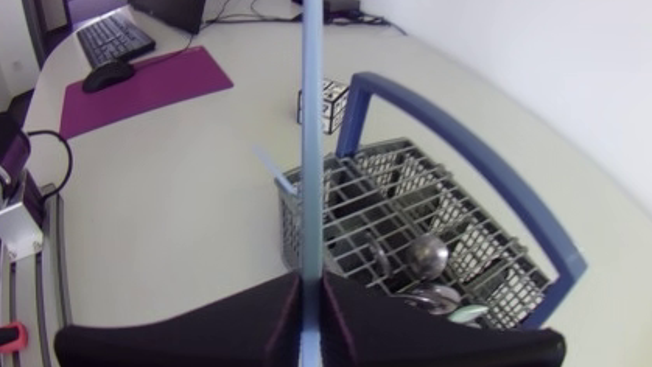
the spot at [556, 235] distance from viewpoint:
5.9 in
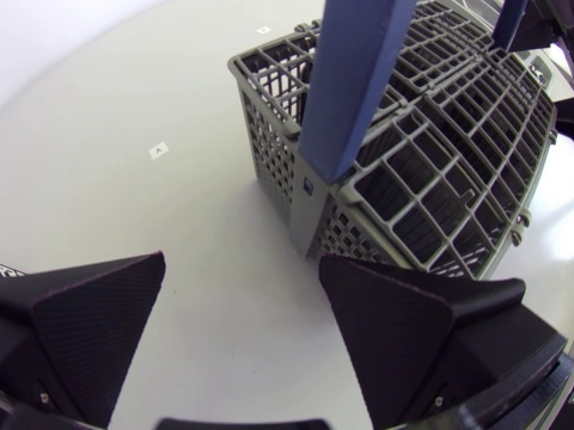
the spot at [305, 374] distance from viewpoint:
6.7 in
